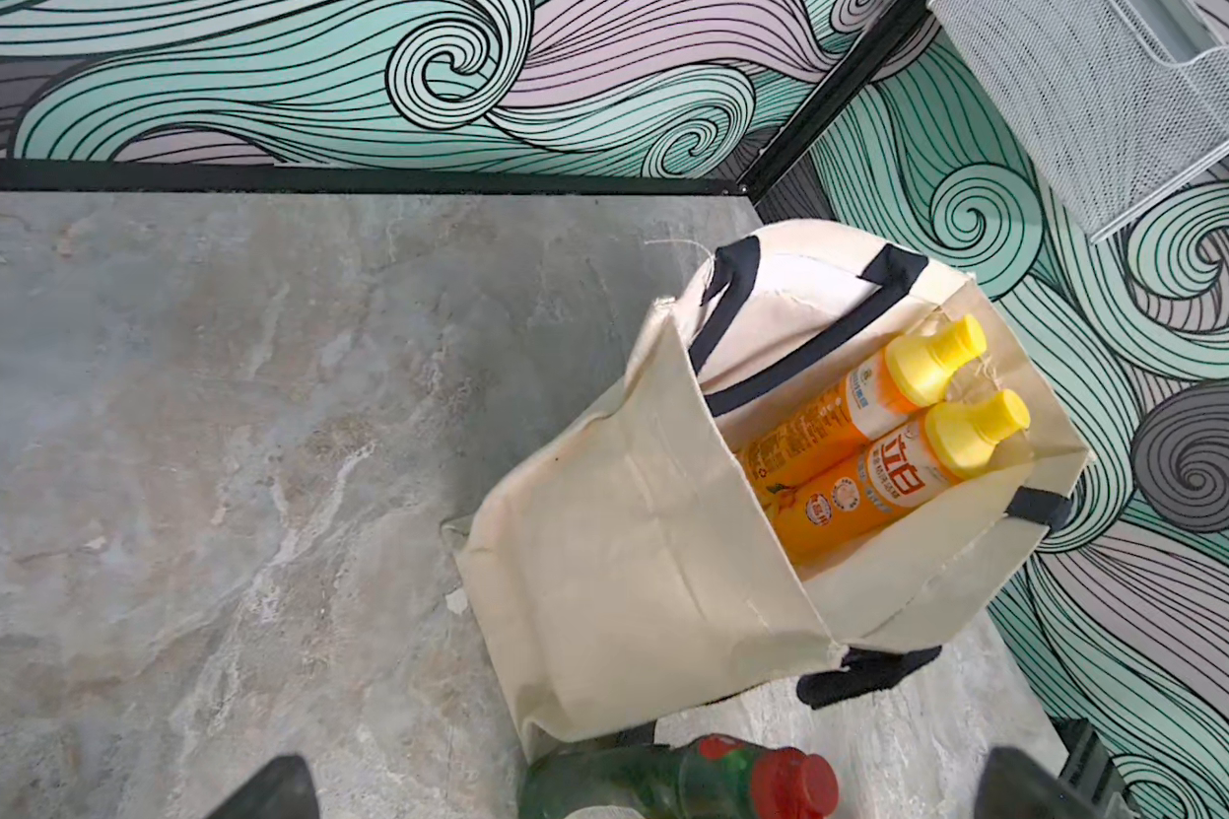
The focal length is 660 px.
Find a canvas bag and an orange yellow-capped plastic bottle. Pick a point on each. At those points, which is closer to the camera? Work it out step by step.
Canvas bag: at (641, 599), depth ≈ 30.3 cm
Orange yellow-capped plastic bottle: at (897, 381), depth ≈ 48.3 cm
Depths: 30.3 < 48.3
Closer to the camera: canvas bag
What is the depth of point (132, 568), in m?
0.34
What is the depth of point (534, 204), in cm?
63.6
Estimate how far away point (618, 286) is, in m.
0.65
